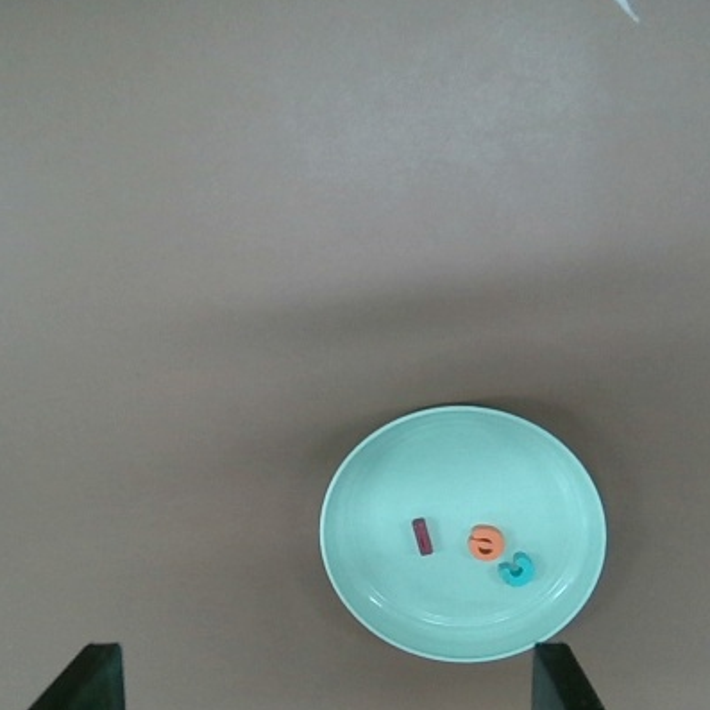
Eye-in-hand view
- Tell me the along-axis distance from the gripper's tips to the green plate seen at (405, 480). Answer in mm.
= 331
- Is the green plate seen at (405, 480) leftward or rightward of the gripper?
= right
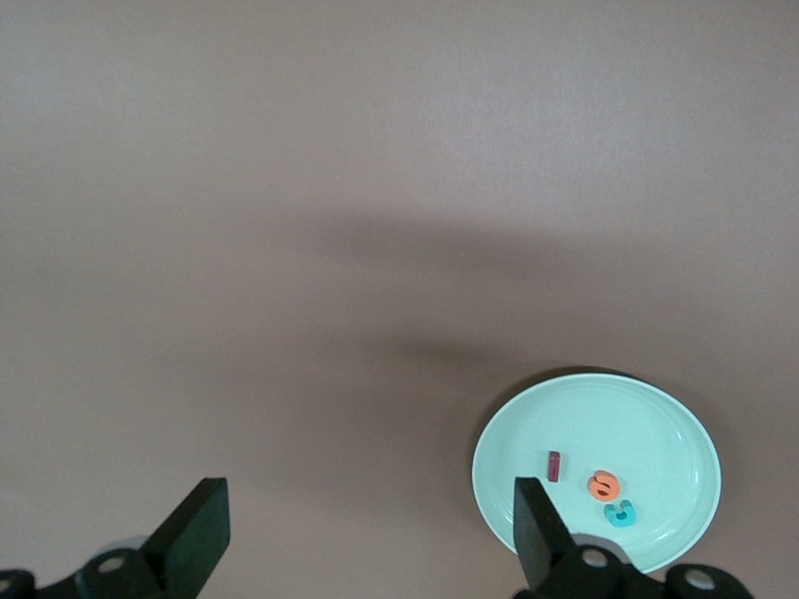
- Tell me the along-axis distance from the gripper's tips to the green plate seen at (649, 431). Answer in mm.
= 234
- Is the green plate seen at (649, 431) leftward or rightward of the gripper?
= right
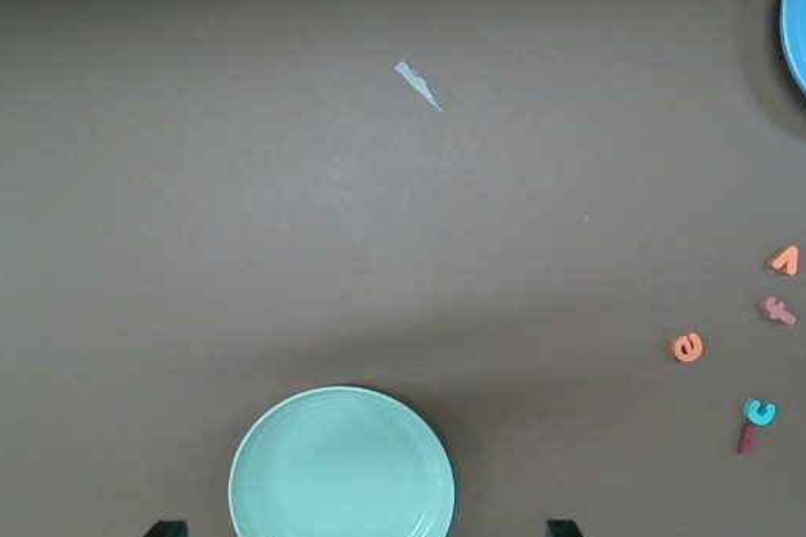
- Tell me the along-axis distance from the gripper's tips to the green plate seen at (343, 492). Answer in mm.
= 374
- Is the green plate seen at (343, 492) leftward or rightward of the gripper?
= left
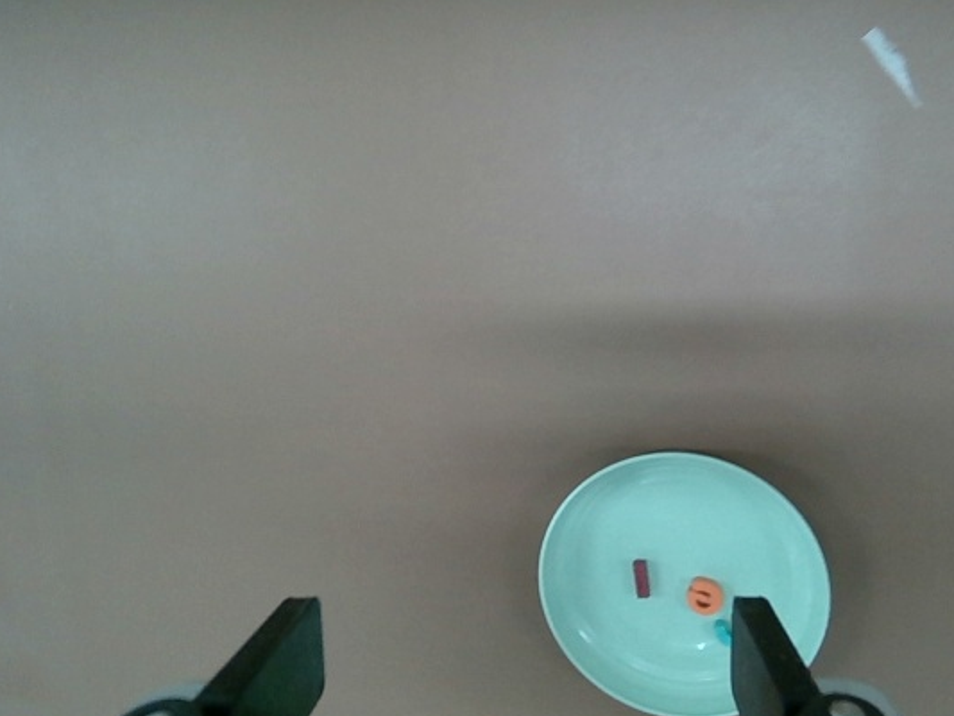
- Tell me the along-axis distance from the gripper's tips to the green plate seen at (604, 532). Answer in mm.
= 328
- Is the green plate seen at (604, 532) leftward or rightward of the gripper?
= right
